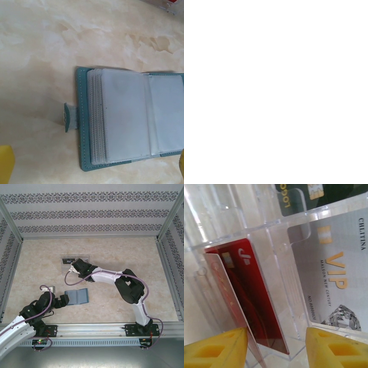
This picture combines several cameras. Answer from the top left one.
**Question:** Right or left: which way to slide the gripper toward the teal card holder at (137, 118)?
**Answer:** Right, that's it.

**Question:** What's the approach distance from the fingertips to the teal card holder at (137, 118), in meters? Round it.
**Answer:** 0.09 m in the pointing direction.

